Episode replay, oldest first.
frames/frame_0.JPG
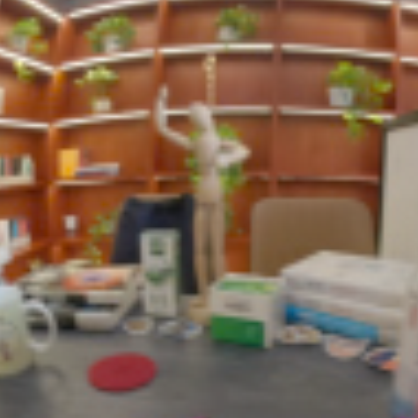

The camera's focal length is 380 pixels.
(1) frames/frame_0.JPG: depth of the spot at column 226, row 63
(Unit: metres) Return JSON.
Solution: {"answer_m": 2.37}
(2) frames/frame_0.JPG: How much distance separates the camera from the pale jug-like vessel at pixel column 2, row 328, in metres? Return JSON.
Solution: {"answer_m": 0.38}
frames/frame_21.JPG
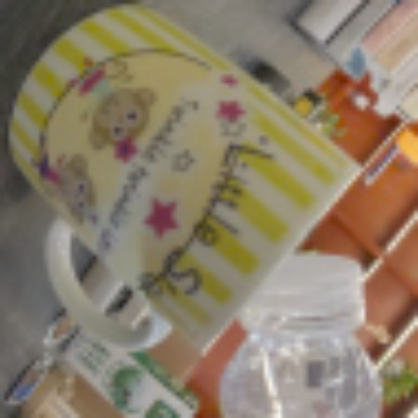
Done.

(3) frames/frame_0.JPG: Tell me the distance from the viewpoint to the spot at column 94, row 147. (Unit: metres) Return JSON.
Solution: {"answer_m": 2.53}
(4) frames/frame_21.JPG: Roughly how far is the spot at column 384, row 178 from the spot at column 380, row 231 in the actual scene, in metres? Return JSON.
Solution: {"answer_m": 0.32}
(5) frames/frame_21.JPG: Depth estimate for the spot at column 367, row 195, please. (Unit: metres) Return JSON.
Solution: {"answer_m": 2.10}
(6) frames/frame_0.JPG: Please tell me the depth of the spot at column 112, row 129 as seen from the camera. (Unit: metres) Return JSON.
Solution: {"answer_m": 2.51}
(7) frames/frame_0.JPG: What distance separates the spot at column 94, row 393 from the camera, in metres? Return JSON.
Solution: {"answer_m": 0.35}
